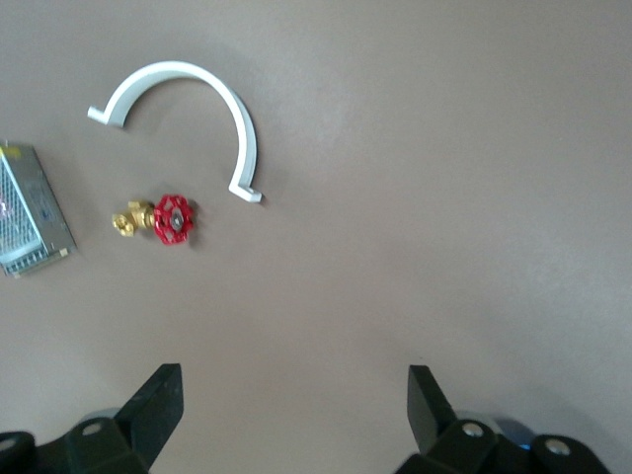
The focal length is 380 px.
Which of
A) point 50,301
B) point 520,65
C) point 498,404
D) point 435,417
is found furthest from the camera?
point 50,301

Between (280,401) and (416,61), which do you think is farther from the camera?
(280,401)

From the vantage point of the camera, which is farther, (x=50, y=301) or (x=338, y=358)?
(x=50, y=301)

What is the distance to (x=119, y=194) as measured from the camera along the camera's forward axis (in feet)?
1.390

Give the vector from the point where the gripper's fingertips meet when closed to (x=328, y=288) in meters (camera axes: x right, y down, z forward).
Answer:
(0.020, -0.014, 0.227)

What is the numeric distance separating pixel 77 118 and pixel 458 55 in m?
0.401

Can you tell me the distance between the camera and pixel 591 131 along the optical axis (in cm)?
32.5

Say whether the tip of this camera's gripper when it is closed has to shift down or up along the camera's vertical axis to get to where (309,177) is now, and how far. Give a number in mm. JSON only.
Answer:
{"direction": "up", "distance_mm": 125}

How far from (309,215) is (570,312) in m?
0.259

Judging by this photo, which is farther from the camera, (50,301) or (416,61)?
(50,301)

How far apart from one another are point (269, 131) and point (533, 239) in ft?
0.884

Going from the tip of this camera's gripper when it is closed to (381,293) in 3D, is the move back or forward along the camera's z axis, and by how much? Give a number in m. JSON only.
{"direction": "forward", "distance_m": 0.217}

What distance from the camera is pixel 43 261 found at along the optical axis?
441 millimetres

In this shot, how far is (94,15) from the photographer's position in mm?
399

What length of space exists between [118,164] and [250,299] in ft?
0.682

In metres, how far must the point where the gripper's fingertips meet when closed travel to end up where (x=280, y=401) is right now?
0.283

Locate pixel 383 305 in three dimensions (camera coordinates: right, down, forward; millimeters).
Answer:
(64, 64, 382)

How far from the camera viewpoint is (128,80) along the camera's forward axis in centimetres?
37.7

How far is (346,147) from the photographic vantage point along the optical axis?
367mm

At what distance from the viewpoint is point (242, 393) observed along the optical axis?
42.9cm

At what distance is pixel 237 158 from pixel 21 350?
0.383 m

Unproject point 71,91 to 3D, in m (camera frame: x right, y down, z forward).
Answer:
(-0.272, -0.165, 0.417)

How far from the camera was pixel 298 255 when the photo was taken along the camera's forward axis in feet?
1.287

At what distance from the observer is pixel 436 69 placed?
34.2 centimetres

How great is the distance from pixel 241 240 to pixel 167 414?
0.901 ft

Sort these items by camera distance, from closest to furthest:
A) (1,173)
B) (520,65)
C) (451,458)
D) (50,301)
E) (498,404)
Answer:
(451,458) < (520,65) < (498,404) < (1,173) < (50,301)

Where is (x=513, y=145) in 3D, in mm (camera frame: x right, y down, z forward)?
(172, -85, 338)
